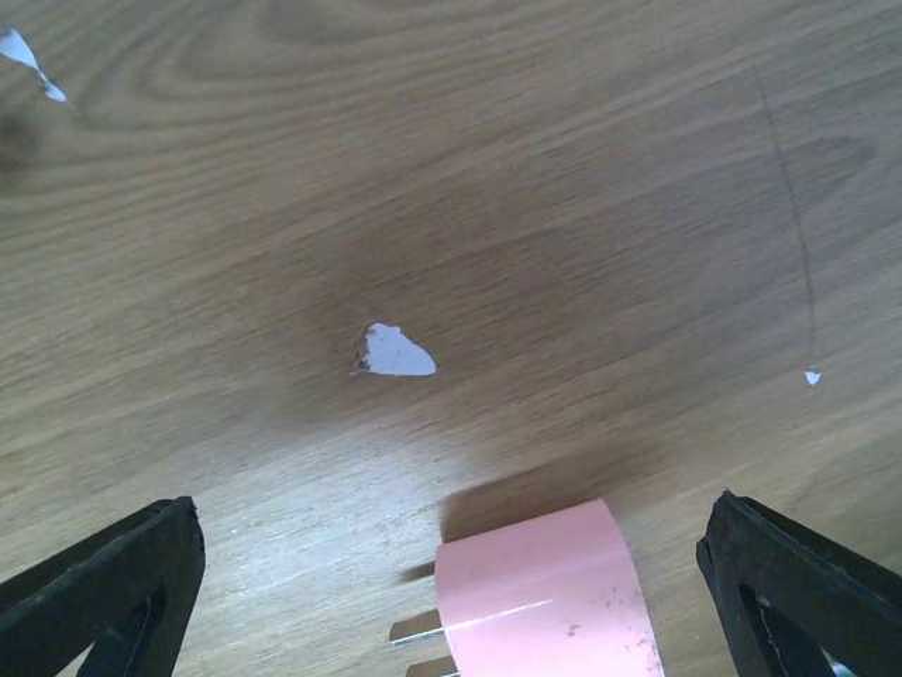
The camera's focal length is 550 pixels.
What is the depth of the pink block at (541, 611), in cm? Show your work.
Real span ≈ 4.1 cm
Edges: (447, 639), (639, 584)
Apparent span = √((639 - 447)² + (639 - 584)²) = 200 px
Depth = focal length · real span / apparent span = 550 · 4.1 / 200 = 11.3 cm
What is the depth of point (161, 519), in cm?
8.2
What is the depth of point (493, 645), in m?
0.11
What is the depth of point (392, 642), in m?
0.14
